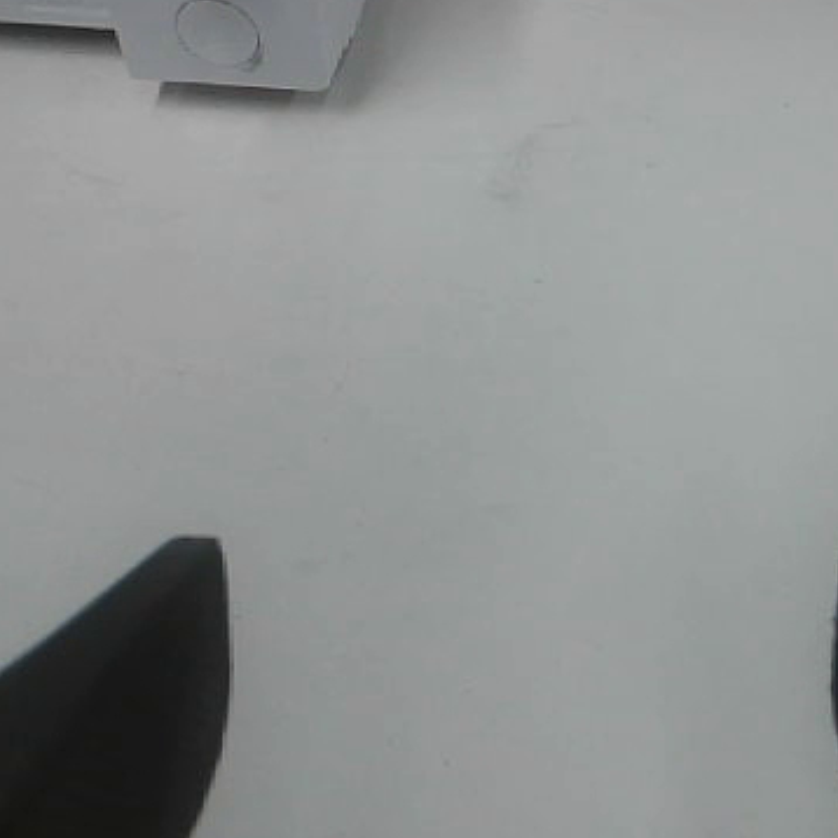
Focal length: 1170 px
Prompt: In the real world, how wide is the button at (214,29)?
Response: 3.6 centimeters

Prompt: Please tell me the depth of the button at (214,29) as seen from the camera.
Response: 50.2 centimeters

